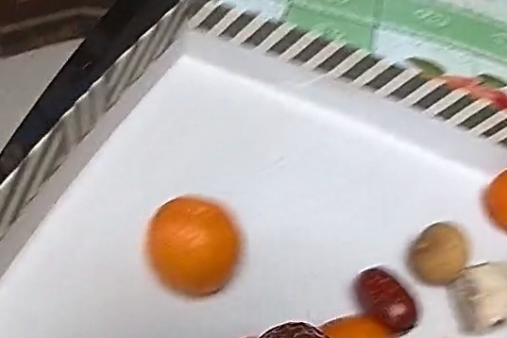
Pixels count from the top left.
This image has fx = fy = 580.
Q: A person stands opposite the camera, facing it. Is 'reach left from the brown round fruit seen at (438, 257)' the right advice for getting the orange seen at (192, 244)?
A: No.
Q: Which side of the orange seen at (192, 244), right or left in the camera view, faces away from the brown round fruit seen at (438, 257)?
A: Left.
